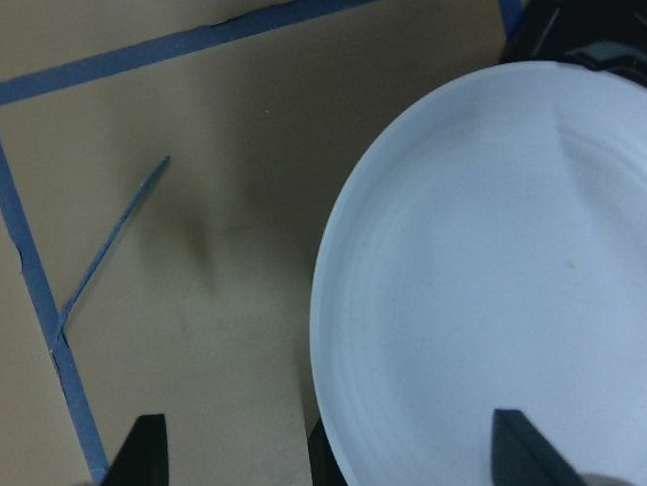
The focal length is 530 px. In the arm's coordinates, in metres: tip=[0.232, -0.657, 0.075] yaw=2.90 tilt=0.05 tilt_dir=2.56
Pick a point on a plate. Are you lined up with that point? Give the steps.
Plate: at (488, 302)
Spot straight below the gripper: (304, 344)
Gap right in the picture: about 0.075 m
Gap up in the picture: about 0.023 m
Picture right, in the arm's axes = (cos(yaw), sin(yaw)) = (cos(2.90), sin(2.90)) = (-0.971, 0.239)
Picture up, in the arm's axes = (-sin(yaw), cos(yaw)) = (-0.239, -0.971)
Move = gap right * picture right + gap up * picture up = 0.075 * (-0.971, 0.239) + 0.023 * (-0.239, -0.971) = (-0.078, -0.004) m
Target = tip + move = (0.232, -0.657) + (-0.078, -0.004) = (0.154, -0.661) m
Length of the move = sqrt((-0.078)^2 + (-0.004)^2) = 0.078 m
Lined up (within 0.02 m)? 0.078 >= 0.02, so no
